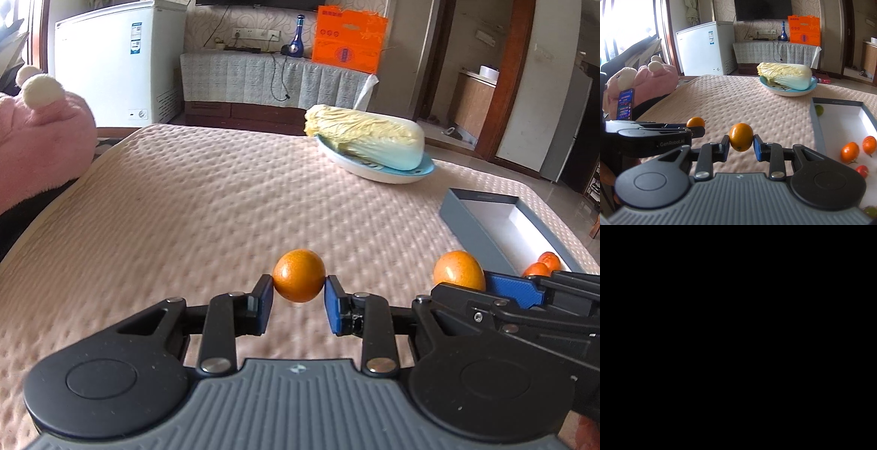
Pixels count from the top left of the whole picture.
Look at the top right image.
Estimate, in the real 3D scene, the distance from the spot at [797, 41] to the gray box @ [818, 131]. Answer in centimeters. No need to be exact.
160

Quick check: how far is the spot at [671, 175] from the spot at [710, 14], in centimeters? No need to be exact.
265

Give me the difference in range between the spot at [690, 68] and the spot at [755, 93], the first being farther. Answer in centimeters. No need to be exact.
160

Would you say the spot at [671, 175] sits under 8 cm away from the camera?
Yep

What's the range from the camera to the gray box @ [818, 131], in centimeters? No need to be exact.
20

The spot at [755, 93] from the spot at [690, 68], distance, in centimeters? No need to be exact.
193

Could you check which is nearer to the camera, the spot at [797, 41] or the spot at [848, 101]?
spot at [848, 101]

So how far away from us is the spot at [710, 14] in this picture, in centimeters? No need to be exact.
194

